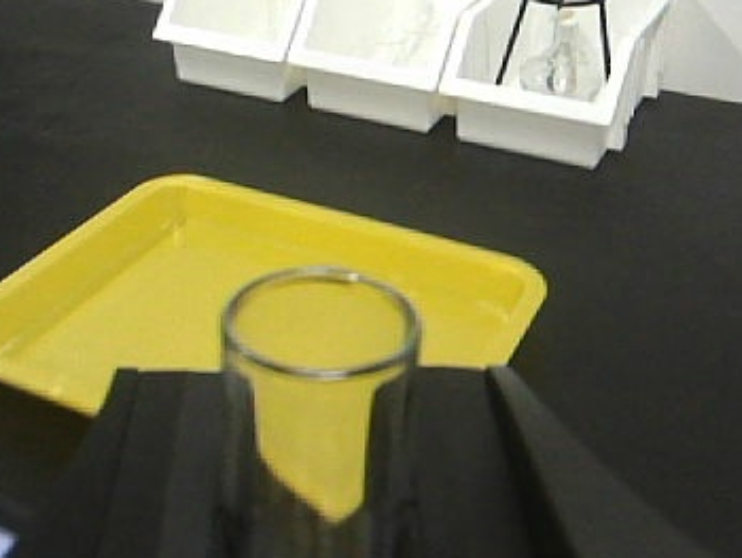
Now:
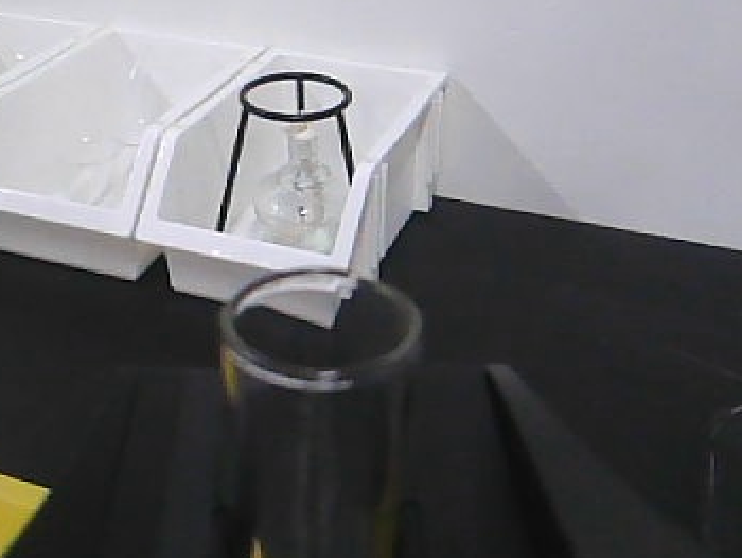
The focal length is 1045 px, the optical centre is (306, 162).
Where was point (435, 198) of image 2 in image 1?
[660, 89]
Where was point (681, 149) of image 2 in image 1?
out of view
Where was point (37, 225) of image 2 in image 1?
[353, 86]
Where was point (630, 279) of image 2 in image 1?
out of view
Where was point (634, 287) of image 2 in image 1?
out of view
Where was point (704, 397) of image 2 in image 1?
out of view
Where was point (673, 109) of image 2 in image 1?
out of view
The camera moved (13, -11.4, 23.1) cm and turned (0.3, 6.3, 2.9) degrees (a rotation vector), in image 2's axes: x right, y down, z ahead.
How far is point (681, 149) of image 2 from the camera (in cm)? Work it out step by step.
Same point in image 1: out of view, so can't triangulate
Estimated depth ~ 79.0 cm
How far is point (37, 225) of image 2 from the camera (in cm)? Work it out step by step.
Same point in image 1: (353, 86)
Lens distortion: small
Without the rotation = (353, 86) rotated by (-0.3, -6.3, -2.9) degrees = (234, 92)
Parallax in x = 234 - 37 = 197 px
Pixels from centre = 234 - 306 = -72 px
Depth = (focal length * move right - pixels from centre * move ahead) / parallax = (1045 * 13 - (-72) * 23.1) / 197 = (13585 - (-1663.2)) / 197 = 15248.2 / 197 = 77.4 cm
